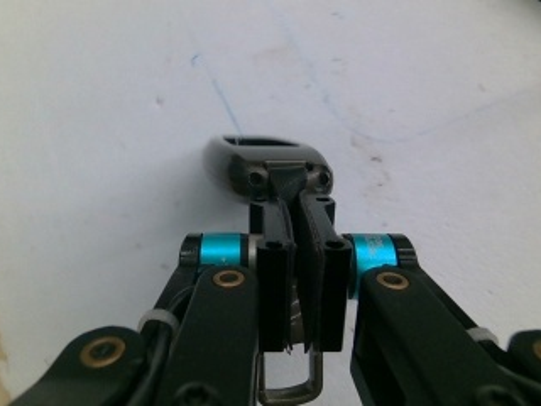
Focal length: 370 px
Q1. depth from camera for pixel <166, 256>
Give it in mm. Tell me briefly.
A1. The depth of pixel <166, 256> is 172 millimetres.

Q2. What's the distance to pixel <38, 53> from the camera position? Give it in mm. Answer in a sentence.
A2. The estimated depth of pixel <38, 53> from the camera is 201 millimetres.

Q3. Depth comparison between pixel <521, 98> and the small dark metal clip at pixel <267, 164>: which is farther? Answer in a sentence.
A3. Ranking pixel <521, 98> and the small dark metal clip at pixel <267, 164> by depth, the farther comes out as pixel <521, 98>.

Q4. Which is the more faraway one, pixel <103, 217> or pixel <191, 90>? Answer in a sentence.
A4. Between pixel <103, 217> and pixel <191, 90>, the one lying at greater depth is pixel <191, 90>.

